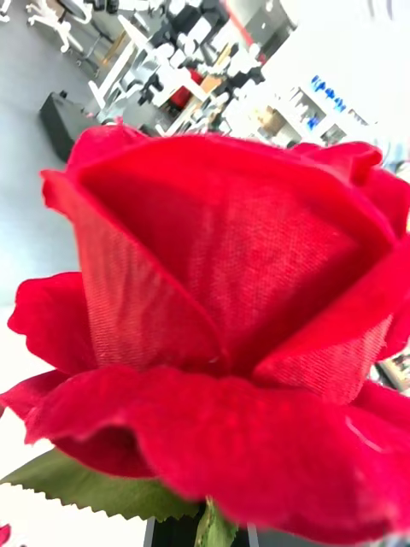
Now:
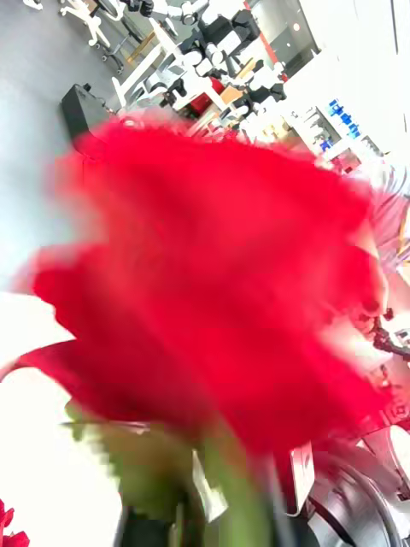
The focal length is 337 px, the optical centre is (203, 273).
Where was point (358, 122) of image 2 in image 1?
[342, 96]
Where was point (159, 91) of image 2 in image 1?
[135, 89]
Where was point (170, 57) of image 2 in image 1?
[142, 53]
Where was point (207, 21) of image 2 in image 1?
[175, 11]
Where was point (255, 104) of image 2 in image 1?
[235, 90]
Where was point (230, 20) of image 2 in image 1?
[197, 7]
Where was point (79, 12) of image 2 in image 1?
[47, 19]
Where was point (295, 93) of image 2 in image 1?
[275, 74]
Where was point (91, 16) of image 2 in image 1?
[60, 22]
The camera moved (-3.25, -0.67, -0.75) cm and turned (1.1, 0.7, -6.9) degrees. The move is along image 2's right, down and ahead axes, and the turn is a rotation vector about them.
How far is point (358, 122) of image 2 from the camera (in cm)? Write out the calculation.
Match in image 1: (342, 96)
Lens distortion: small
With the camera's turn undone = (342, 96) rotated by (-1.1, -0.7, 6.9) degrees = (355, 122)
Shift in x = 355 - 358 = -3 px, too small to triangulate
Depth by eye ≈ 540.2 cm
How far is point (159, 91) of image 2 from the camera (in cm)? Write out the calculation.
Match in image 1: (135, 89)
Lens distortion: small
With the camera's turn undone = (135, 89) rotated by (-1.1, -0.7, 6.9) degrees = (153, 90)
Shift in x = 153 - 159 = -6 px, too small to triangulate
Depth by eye ≈ 243.9 cm
